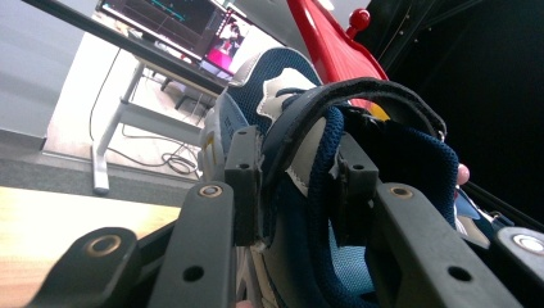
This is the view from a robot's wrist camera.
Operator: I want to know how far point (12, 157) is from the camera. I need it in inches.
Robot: 51.3in
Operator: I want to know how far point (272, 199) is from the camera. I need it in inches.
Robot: 3.7in
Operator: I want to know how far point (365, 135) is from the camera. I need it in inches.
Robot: 4.7in
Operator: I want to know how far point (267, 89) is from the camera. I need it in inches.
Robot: 6.4in
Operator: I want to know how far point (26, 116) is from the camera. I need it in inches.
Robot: 52.5in
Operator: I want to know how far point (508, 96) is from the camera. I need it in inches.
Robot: 49.2in
